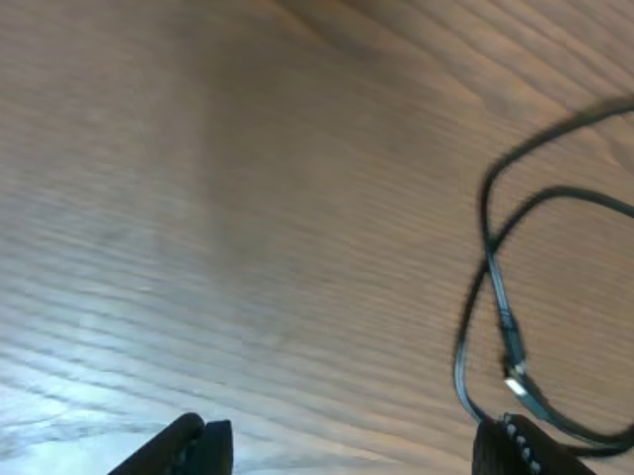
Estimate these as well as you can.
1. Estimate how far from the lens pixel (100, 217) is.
9.1 inches
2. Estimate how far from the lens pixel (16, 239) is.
8.9 inches
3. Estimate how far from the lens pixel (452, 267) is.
10.6 inches
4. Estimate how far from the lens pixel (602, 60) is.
11.1 inches
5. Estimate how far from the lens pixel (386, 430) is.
10.6 inches
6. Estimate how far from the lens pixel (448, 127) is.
10.4 inches
